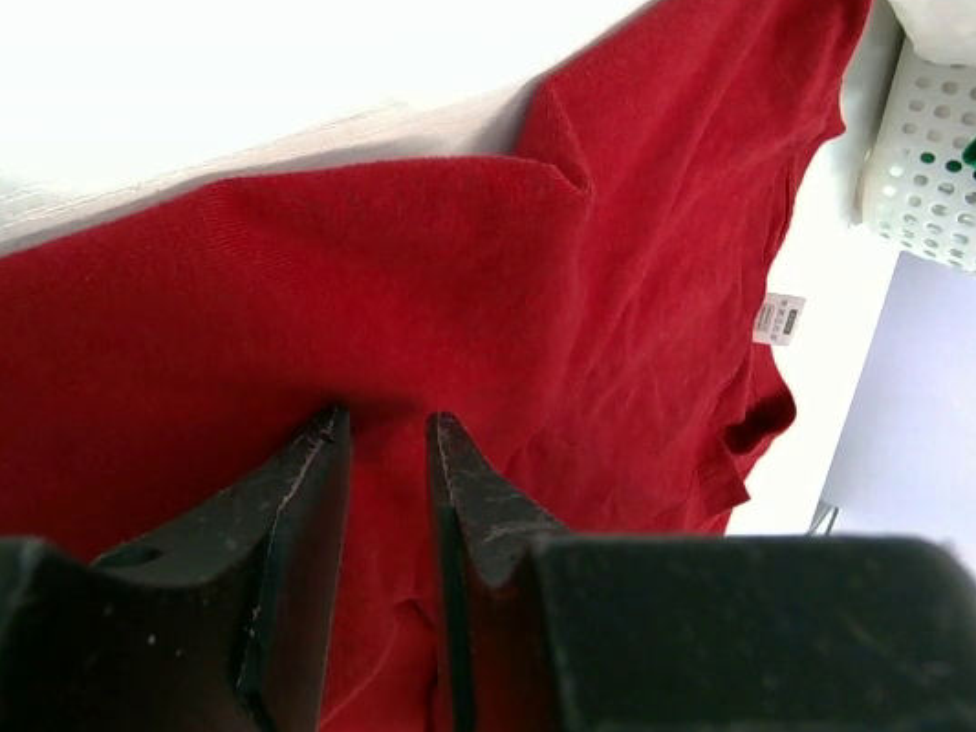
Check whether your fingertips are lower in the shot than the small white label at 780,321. yes
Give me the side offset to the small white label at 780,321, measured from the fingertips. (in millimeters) right by 195 millimeters
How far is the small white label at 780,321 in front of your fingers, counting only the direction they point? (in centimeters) 16.2 centimeters
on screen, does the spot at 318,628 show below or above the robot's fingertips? below
